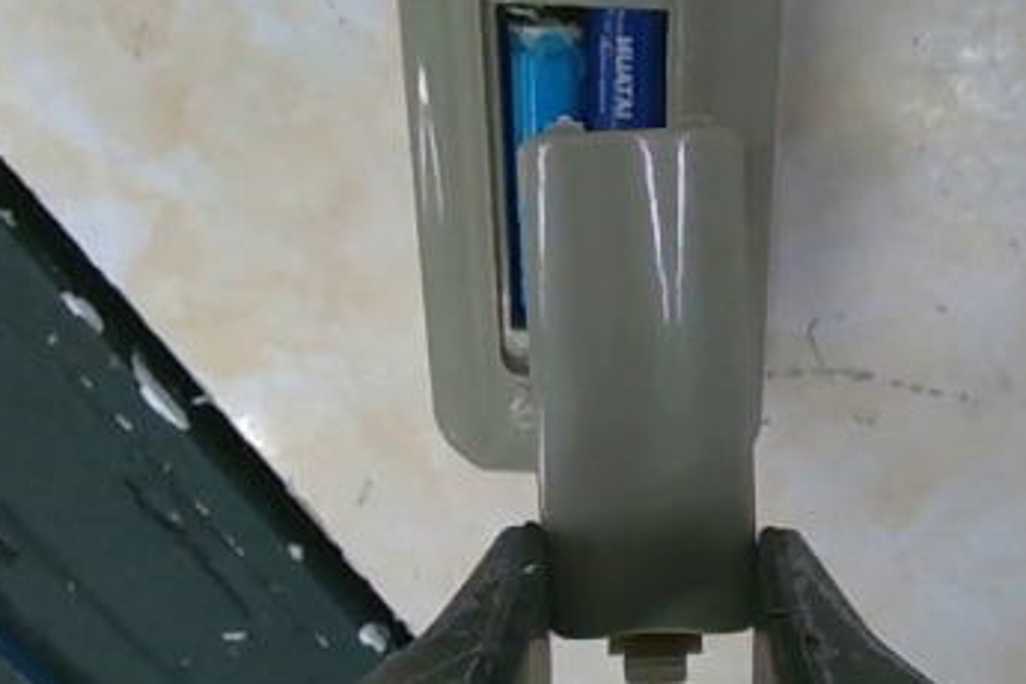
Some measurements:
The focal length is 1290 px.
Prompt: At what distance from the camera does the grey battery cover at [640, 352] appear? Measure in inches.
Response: Approximately 5.4 in

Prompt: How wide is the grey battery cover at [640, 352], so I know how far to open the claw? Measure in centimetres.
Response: Approximately 2.4 cm

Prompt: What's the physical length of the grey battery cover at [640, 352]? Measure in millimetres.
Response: Approximately 58 mm

